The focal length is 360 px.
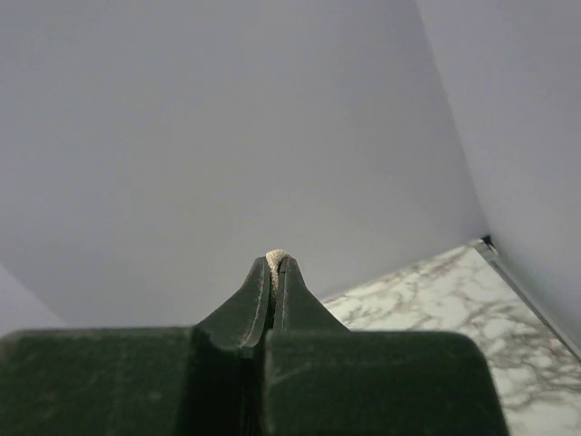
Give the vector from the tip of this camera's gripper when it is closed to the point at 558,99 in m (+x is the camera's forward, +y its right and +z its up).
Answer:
(0.250, 0.308, 0.156)

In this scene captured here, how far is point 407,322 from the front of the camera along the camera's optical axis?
2.562 feet

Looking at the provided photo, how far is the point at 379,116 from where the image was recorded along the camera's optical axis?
2.529ft

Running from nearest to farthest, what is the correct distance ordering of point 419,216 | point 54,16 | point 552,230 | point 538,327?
1. point 552,230
2. point 538,327
3. point 54,16
4. point 419,216

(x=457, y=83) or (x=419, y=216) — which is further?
(x=419, y=216)

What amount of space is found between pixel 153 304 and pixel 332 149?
663 millimetres

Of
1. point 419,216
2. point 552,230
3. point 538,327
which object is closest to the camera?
point 552,230

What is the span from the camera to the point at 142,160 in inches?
32.06

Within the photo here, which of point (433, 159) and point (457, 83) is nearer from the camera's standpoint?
point (457, 83)

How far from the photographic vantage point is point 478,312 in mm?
717

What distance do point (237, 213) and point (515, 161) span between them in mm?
590

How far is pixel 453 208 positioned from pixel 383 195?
179 mm

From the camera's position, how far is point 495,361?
2.028 feet

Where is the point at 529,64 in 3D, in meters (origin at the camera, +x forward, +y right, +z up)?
(0.425, 0.286, 0.188)

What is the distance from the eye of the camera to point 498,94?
531mm

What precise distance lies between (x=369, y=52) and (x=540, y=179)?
39.8 cm

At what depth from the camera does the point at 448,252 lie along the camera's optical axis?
90.8 cm

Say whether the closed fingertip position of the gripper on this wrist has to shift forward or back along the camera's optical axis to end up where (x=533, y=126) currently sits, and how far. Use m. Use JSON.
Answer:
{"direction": "forward", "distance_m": 0.328}

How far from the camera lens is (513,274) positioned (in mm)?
754

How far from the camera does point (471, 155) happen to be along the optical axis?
77.2cm

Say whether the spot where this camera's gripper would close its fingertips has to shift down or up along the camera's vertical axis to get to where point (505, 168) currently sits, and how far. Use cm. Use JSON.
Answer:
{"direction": "up", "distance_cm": 11.0}

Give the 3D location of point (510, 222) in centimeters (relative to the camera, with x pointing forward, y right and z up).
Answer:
(71.2, 43.9, -0.5)

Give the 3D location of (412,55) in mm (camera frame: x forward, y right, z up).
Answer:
(715, 242, 331)

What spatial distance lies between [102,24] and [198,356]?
2.740 ft

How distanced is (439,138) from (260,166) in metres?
0.409

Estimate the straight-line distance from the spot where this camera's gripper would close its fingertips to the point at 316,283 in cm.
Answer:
84.3

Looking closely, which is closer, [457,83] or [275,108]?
[457,83]
